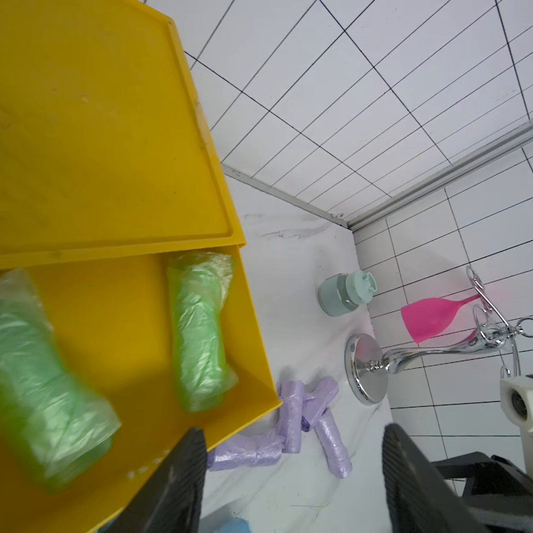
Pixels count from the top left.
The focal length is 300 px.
The side of the gripper that the green roll @ (57, 423) is on is the left.
